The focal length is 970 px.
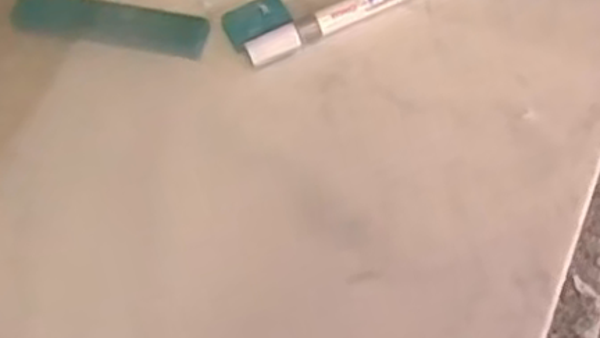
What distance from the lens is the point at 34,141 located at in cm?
53.7

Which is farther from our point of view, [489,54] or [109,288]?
[489,54]

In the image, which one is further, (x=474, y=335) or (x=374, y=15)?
(x=374, y=15)

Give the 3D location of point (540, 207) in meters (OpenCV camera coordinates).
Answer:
(0.124, 0.020, 0.491)

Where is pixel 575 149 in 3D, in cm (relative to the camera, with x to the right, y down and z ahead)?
(14.5, -1.0, 50.0)

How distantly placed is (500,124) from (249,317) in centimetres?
17.0

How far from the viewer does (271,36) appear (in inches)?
21.37

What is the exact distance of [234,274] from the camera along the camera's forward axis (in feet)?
1.570

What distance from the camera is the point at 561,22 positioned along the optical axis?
538 millimetres

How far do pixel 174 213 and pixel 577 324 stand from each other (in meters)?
0.208

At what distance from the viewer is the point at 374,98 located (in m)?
0.530

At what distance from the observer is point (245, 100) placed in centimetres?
52.5

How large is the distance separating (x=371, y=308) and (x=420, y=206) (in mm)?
62

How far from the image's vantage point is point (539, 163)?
501 millimetres

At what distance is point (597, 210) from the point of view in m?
0.490

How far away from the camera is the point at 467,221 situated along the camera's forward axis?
1.620 feet

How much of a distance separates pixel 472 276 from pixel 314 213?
87 millimetres

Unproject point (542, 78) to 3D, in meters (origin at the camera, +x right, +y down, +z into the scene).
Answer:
(0.132, -0.049, 0.523)

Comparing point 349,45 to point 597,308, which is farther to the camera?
point 349,45

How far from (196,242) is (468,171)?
0.147m

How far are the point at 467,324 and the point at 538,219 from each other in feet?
0.223
